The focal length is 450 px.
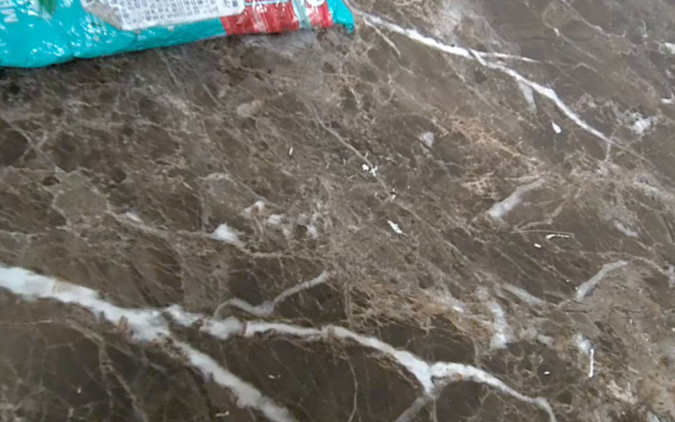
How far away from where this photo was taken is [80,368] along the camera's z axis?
135 mm

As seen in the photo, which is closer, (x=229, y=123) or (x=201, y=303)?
(x=201, y=303)

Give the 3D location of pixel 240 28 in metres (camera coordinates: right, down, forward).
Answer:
(-0.040, -0.070, 0.194)

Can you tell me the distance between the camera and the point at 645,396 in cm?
19.2

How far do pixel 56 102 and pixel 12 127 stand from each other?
1.7 cm

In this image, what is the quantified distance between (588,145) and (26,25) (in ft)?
0.861

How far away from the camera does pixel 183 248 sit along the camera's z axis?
0.161 m

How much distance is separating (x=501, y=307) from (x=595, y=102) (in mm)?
149

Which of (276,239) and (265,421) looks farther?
(276,239)

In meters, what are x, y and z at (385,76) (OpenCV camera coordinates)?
(0.023, -0.060, 0.226)

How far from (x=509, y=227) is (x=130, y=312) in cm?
16.3

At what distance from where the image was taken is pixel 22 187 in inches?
6.04

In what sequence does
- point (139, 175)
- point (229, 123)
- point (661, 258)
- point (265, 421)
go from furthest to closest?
point (661, 258) → point (229, 123) → point (139, 175) → point (265, 421)

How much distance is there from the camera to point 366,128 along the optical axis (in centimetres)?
20.8

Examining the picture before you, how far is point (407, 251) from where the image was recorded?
18.7 cm

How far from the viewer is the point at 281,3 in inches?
7.70

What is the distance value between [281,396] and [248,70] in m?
0.129

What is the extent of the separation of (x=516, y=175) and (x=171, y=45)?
0.168m

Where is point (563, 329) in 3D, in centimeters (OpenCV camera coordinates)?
(10.0, 4.9, 19.4)

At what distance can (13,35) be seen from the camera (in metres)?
0.161

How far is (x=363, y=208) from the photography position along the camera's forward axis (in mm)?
190

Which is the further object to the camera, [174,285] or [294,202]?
[294,202]

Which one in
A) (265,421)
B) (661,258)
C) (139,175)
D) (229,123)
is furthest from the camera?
(661,258)
